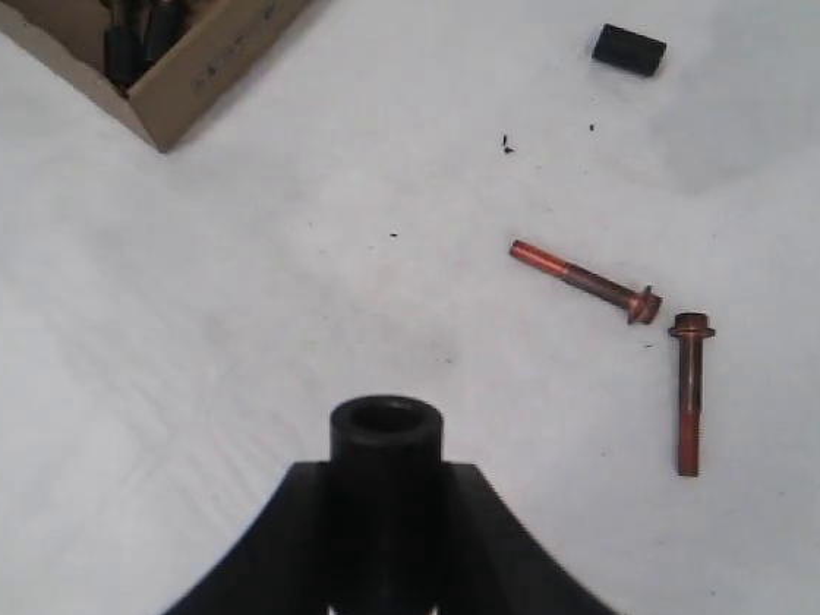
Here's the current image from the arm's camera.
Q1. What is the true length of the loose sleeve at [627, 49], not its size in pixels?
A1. Around 3.4 centimetres long.

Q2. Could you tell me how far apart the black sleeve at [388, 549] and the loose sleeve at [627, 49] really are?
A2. Straight line: 34.0 centimetres.

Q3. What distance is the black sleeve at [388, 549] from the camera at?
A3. 10.6 centimetres from the camera.

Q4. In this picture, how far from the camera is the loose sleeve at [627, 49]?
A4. It's roughly 37.1 centimetres from the lens.

